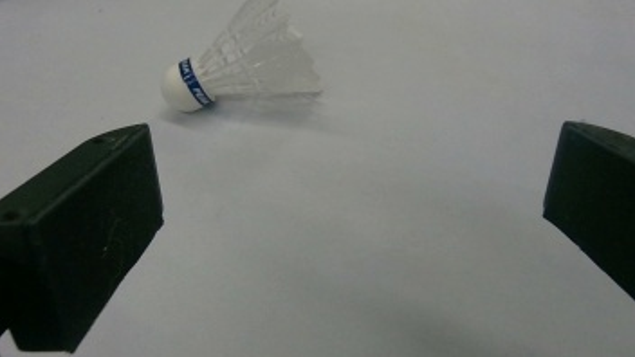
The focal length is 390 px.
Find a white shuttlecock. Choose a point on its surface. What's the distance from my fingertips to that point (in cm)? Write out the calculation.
Where the fingertips would meet: pixel (355, 166), depth ≈ 11.2 cm
White shuttlecock: pixel (257, 64), depth ≈ 20.3 cm
Ahead = object depth - fingertip depth = 20.3 - 11.2 = 9.1 cm
Right of the fingertips ≈ -4.3 cm
Down from the fingertips ≈ -4.8 cm
Distance = √(ahead² + right² + down²) = √(9.1² + (-4.3)² + (-4.8)²) = 11.2 cm
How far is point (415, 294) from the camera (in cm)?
13.4
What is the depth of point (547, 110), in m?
0.195
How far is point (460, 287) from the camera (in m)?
0.135
